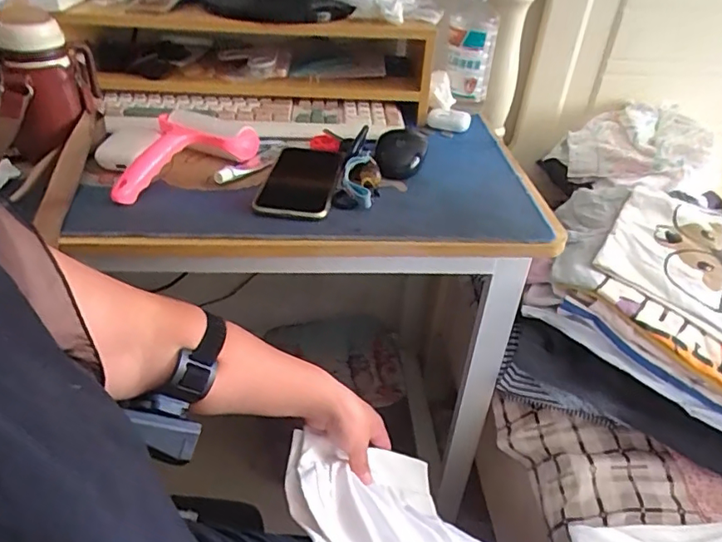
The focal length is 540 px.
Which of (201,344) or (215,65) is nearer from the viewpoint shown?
(201,344)

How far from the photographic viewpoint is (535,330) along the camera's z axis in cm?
61.5

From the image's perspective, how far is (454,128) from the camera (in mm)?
700

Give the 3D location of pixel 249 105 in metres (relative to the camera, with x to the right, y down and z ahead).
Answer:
(-0.146, -0.217, 0.705)

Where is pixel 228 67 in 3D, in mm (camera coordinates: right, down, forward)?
(-186, -284, 749)

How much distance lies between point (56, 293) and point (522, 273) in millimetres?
432

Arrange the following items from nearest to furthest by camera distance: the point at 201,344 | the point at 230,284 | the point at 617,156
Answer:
the point at 201,344
the point at 617,156
the point at 230,284

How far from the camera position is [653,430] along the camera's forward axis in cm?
57.1

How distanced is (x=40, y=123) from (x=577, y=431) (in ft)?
2.22

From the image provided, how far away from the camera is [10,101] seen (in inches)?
21.41

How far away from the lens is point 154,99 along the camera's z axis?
2.342 feet

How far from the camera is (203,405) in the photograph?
44.6 cm

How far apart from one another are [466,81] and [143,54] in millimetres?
490

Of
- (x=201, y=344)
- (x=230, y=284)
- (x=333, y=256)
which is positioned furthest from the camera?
(x=230, y=284)

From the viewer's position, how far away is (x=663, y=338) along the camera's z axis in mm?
552

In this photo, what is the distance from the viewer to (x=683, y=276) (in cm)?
59.7

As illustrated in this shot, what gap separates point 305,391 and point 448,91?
46.1cm

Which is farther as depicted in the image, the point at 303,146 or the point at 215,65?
the point at 215,65

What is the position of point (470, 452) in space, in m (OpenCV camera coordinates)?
(0.177, 0.293, 0.864)

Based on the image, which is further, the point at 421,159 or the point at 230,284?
the point at 230,284

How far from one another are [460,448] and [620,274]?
1.370 ft

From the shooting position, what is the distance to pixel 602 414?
0.59 meters

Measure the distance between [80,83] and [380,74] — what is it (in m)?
0.36
